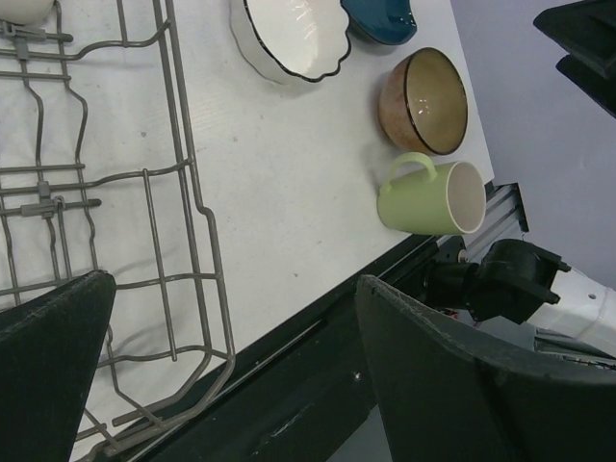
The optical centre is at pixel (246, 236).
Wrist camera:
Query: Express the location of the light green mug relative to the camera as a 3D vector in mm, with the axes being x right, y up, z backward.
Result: (201, 38, -452)
